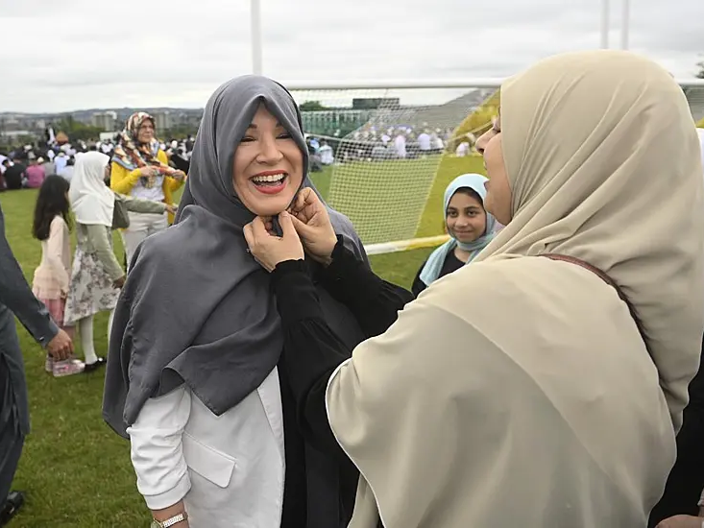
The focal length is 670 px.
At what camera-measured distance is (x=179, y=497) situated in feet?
5.54

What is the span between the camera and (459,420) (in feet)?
3.79

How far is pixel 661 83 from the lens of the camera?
1.25 metres

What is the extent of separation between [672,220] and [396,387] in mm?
585

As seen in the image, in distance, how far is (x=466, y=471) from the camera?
3.90ft

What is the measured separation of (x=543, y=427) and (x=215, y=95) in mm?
1169

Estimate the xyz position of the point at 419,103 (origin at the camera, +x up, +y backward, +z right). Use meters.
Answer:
(1.57, -6.53, 0.66)

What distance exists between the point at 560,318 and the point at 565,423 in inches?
6.9

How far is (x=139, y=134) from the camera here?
6.19 m

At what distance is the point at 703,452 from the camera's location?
1.88 metres

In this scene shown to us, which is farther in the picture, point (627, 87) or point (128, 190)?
point (128, 190)

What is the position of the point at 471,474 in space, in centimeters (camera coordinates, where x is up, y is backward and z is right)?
(-38, -119, 21)

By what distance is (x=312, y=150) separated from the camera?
5643 millimetres

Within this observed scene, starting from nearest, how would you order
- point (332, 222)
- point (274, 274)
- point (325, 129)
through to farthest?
point (274, 274)
point (332, 222)
point (325, 129)

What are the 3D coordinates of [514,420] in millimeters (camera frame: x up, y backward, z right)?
(-263, -1123, 273)

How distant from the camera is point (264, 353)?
1665mm

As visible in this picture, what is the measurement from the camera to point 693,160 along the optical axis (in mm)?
1262

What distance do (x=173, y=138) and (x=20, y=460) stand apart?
1062 cm

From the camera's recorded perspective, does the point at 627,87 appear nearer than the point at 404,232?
Yes

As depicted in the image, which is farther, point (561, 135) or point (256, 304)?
point (256, 304)

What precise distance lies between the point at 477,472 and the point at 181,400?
0.81 m

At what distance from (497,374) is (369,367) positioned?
0.24 m

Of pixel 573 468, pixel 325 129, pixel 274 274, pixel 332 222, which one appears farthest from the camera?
pixel 325 129
